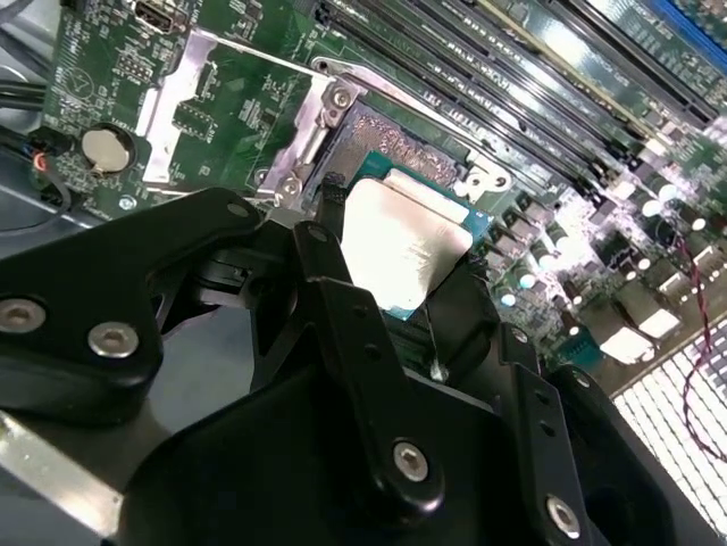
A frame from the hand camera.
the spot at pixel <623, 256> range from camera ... 21.9 centimetres.
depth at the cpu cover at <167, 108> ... 14.6 centimetres.
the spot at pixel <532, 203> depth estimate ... 20.8 centimetres.
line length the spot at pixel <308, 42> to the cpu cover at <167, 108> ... 6.4 centimetres.
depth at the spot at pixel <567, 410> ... 10.6 centimetres.
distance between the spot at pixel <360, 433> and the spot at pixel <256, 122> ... 16.5 centimetres.
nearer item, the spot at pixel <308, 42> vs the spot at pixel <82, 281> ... The spot at pixel <82, 281>.
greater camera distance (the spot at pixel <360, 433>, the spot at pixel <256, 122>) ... The spot at pixel <256, 122>.
